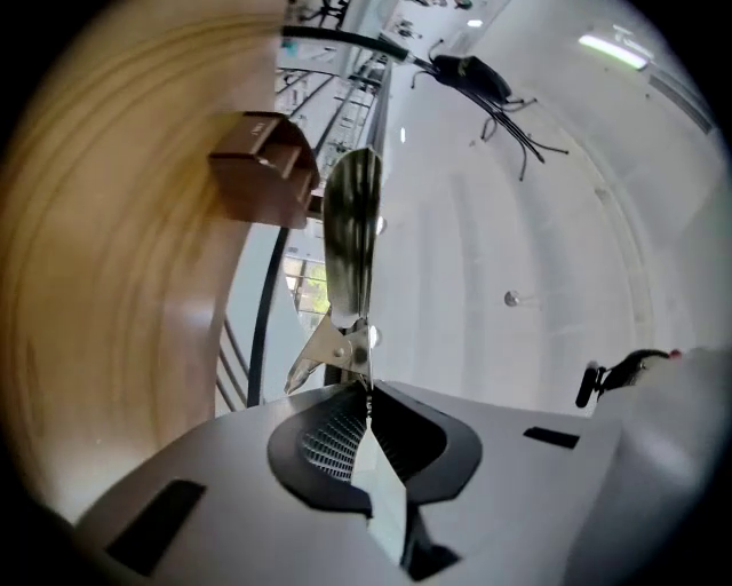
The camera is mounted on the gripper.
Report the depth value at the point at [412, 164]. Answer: The depth is 482.4 cm.
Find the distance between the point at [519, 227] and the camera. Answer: The point at [519, 227] sits about 220.2 cm away.
